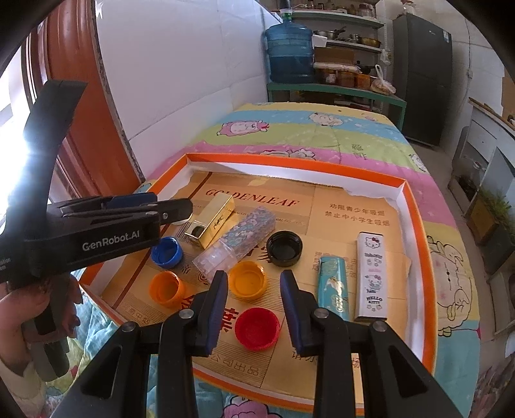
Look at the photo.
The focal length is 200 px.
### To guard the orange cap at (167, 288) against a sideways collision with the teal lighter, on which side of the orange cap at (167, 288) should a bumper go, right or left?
right

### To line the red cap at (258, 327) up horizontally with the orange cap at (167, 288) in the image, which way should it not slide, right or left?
right

